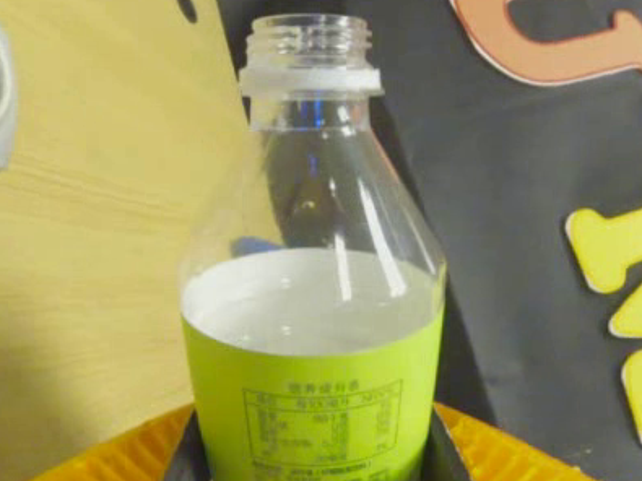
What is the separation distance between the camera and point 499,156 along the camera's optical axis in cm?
58.0

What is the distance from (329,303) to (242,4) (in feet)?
2.41

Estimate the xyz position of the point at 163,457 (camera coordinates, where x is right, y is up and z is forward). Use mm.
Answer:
(-36, -57, 107)

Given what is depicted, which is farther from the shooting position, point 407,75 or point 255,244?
point 407,75

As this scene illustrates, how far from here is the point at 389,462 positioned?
10.5cm

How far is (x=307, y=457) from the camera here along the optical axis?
99 mm

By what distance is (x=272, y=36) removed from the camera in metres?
0.10

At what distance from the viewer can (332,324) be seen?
94 millimetres

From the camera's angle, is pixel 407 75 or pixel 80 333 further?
pixel 407 75

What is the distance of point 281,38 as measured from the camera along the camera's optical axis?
0.10 meters

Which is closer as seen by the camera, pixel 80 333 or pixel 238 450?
pixel 238 450

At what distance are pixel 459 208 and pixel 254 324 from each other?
513 mm

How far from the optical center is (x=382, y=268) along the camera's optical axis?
0.10m

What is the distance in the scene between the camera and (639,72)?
575 millimetres

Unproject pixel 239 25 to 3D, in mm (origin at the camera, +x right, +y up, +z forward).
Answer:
(-119, 348, 686)

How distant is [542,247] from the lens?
21.64 inches

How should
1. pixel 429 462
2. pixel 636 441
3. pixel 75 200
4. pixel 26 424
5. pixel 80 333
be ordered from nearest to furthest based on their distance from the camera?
pixel 429 462 → pixel 26 424 → pixel 80 333 → pixel 75 200 → pixel 636 441

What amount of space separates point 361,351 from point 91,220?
0.766 ft

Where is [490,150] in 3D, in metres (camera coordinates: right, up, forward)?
(0.200, 0.117, 0.584)

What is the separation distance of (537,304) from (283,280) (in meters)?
0.51

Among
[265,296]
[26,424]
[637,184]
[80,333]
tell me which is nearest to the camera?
[265,296]

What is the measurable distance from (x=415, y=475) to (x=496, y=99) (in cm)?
57.5

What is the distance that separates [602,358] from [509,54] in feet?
1.45
